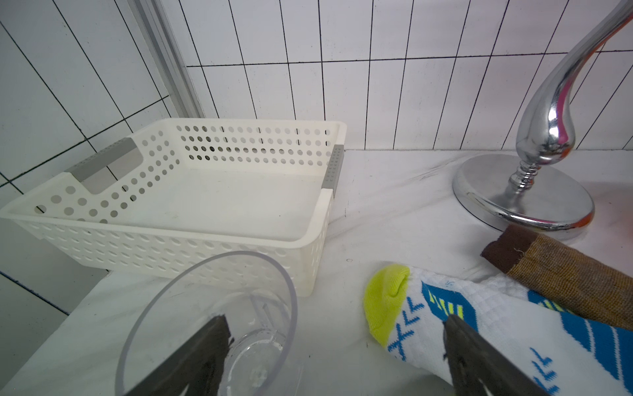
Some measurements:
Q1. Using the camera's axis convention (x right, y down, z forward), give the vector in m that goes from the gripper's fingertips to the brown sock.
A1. (0.187, 0.008, 0.080)

